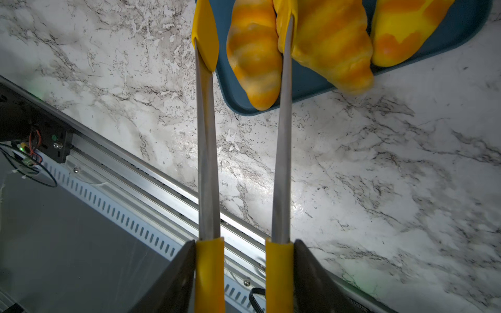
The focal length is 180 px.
Q1. In this wrist-cam shot, is the dark blue tray near 446,39 right of the fingers?
A1. yes

Q2. How much further along its pointing direction must the tool tip go to reach the level of the dark blue tray near 446,39?
A2. 146 mm

Q3. In the wrist-mounted camera's frame, is an up or a down shift needed to point at the dark blue tray near 446,39?
A3. up

